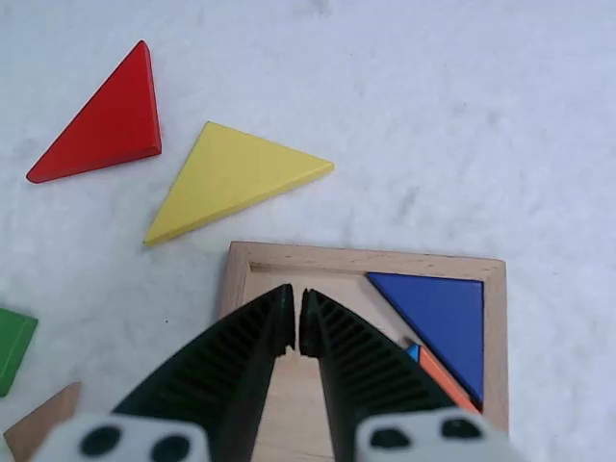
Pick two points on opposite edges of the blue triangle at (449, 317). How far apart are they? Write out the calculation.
Real span ≈ 3.4 cm
Edges: (423, 340), (485, 287)
Apparent span = √((485 − 423)² + (340 − 287)²) = 82 px
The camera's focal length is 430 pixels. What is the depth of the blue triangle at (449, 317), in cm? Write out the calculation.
Depth = focal length × real span ÷ apparent span = 430 × 3.4 ÷ 82 = 17.8 cm
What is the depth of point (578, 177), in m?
0.197
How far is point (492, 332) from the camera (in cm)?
17.5
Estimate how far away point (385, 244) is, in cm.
19.6
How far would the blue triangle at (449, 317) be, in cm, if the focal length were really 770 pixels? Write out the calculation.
Depth = focal length × real span ÷ apparent span = 770 × 3.4 ÷ 82 = 31.9 cm
